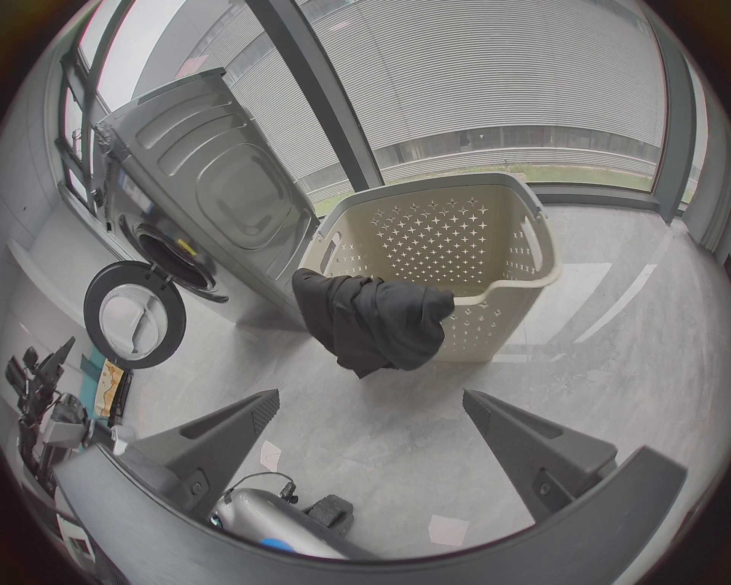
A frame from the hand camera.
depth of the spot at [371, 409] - 47.8 cm
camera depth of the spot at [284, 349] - 71.3 cm
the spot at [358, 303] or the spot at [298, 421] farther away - the spot at [298, 421]
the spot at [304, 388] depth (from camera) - 59.1 cm
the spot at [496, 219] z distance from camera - 33.8 cm
